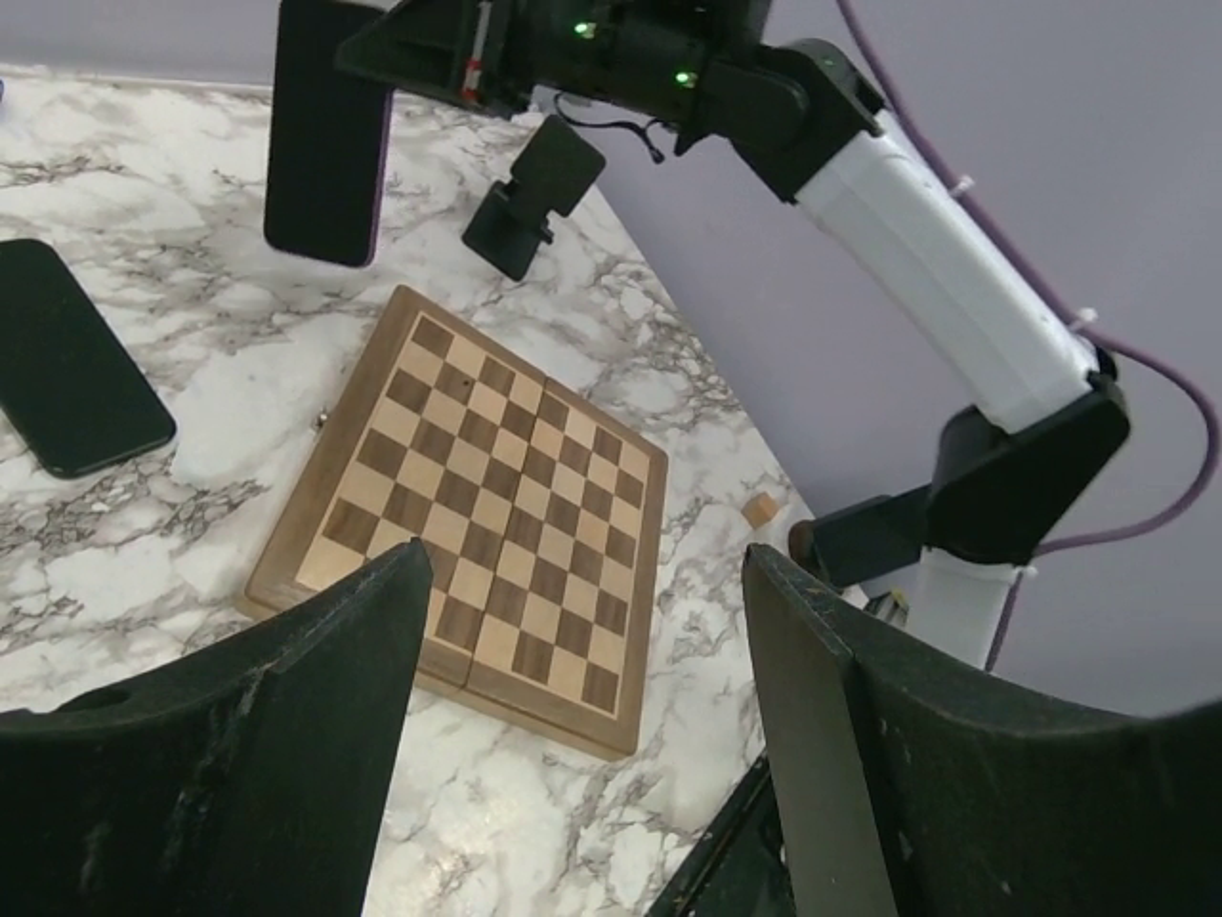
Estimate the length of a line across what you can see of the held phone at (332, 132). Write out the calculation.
Actual size ≈ 6.6 cm
Edges: (269, 128), (388, 136)
Size in the image = √((388 − 269)² + (136 − 128)²) = 119 px
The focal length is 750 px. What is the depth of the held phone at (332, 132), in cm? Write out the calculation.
Distance = focal length × actual size / size in the image = 750 × 6.6 / 119 = 41.6 cm
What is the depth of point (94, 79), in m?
0.531
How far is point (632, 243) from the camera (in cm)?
90.1
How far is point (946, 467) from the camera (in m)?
0.440
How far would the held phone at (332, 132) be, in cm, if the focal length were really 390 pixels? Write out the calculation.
Distance = focal length × actual size / size in the image = 390 × 6.6 / 119 = 21.6 cm
